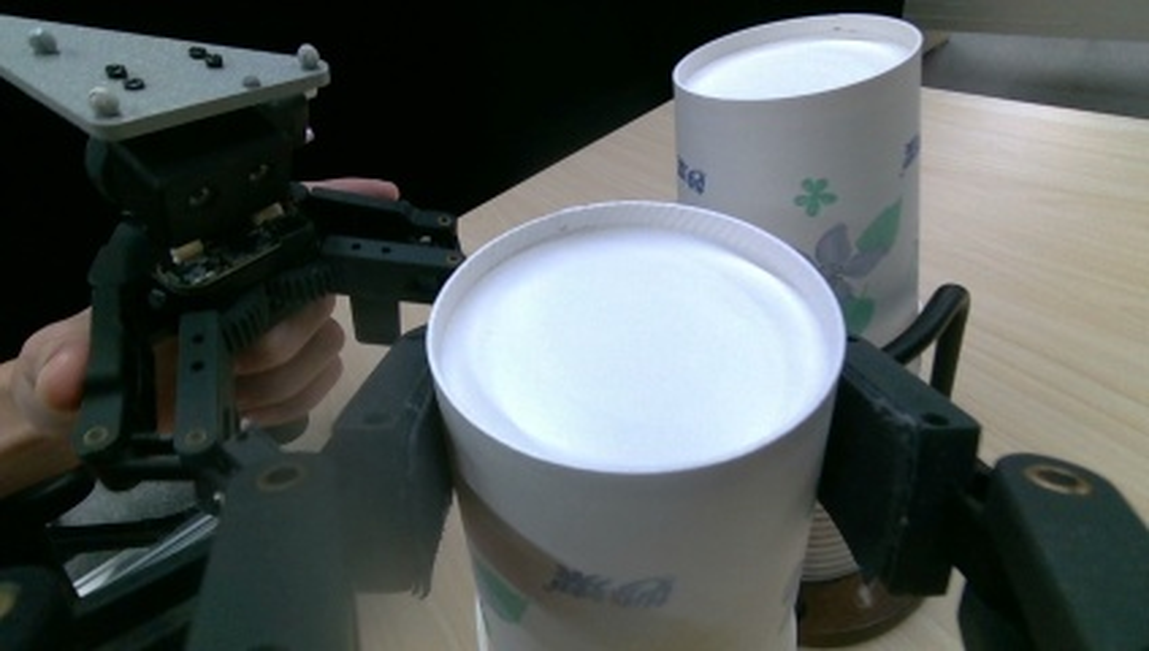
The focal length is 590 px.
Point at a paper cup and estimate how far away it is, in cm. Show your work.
Location: (800, 88)
Opposite edges: (678, 179), (917, 179)
Apparent size = 917 - 678 = 239 px
True size: about 5.4 cm
Distance from the camera = focal length * true size / apparent size = 590 * 5.4 / 239 = 13.3 cm
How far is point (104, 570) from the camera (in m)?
1.19
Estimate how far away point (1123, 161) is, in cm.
35.6
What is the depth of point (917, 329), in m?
0.14
